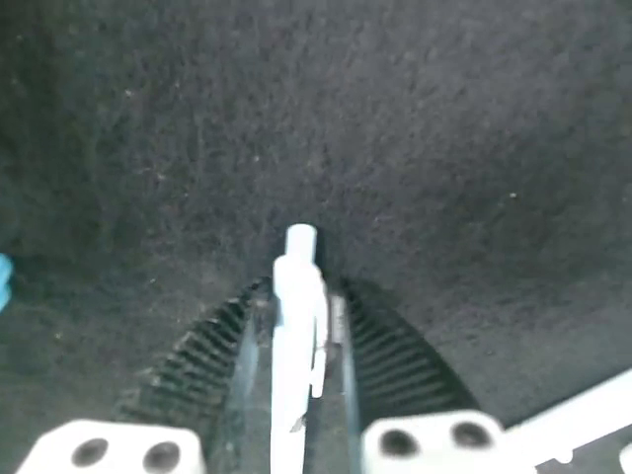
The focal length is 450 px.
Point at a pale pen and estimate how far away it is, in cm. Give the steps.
Pixel: (295, 375)
Opposite edges: (271, 348), (325, 349)
Size in the image = sqrt((325 - 271)^2 + (349 - 348)^2) = 54 px
True size ≈ 1.5 cm
Depth = focal length * true size / size in the image = 450 * 1.5 / 54 = 12.5 cm
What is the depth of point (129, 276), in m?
0.13
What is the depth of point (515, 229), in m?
0.11
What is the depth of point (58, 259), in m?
0.13
